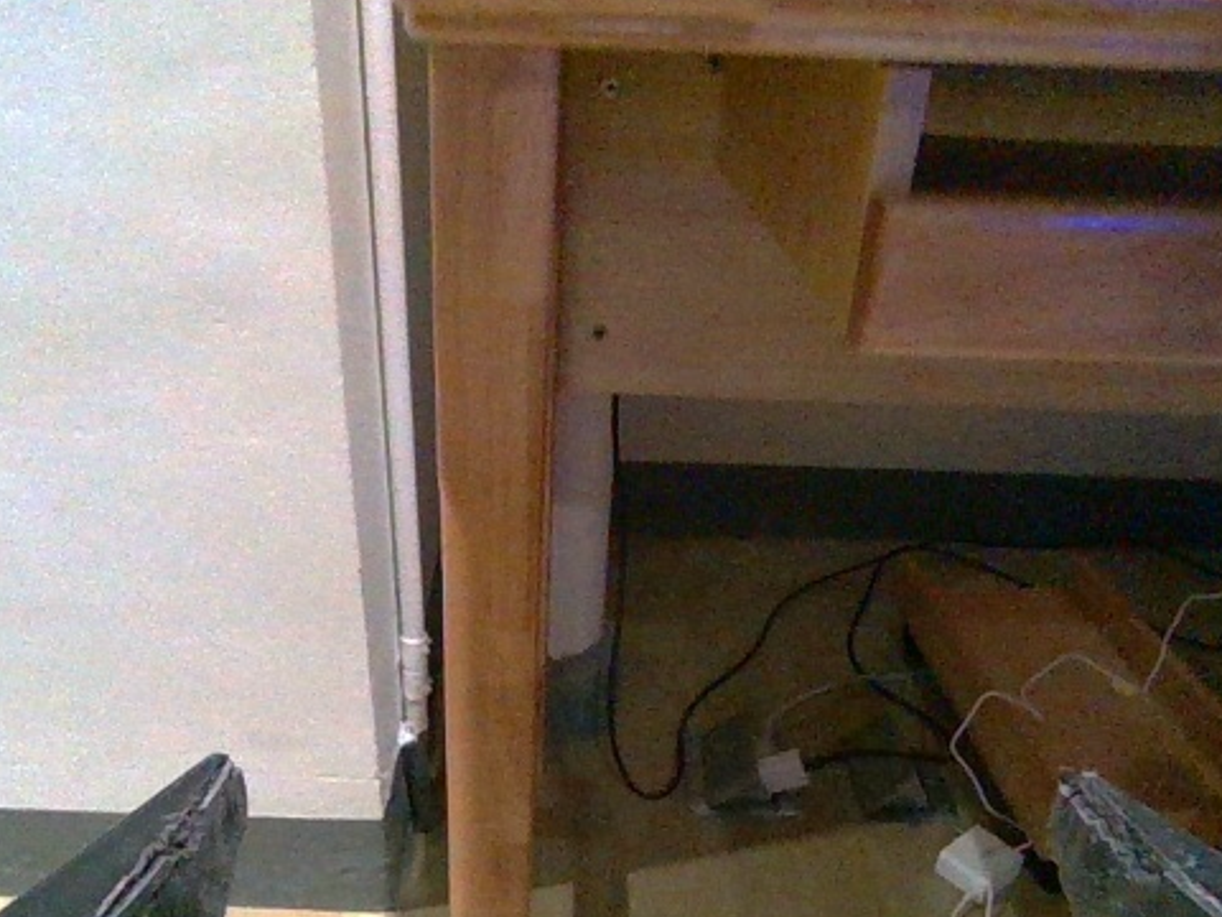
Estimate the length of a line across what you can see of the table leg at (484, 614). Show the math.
Real size ~ 4.0 cm
Edges: (443, 615), (545, 614)
Size in pixels = sqrt((545 - 443)**2 + (615 - 614)**2) = 102 px
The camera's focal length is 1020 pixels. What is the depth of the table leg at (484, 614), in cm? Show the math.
Depth = focal length * real size / size in pixels = 1020 * 4.0 / 102 = 40.0 cm
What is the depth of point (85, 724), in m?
0.816
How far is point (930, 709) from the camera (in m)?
1.203
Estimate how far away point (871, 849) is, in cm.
100.9
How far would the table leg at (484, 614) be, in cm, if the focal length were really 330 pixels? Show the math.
Depth = focal length * real size / size in pixels = 330 * 4.0 / 102 = 12.9 cm
